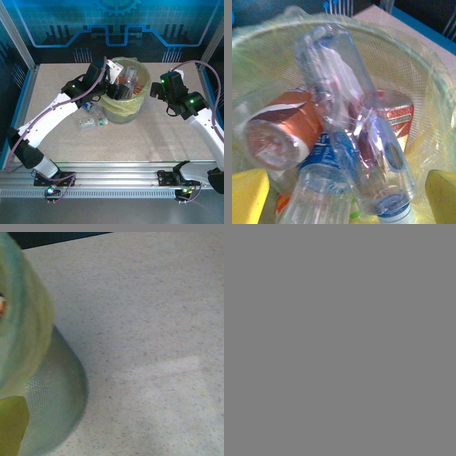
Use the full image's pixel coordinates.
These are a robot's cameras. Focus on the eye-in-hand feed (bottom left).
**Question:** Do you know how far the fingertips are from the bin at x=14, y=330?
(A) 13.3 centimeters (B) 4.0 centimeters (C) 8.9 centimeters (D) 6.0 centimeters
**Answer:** C

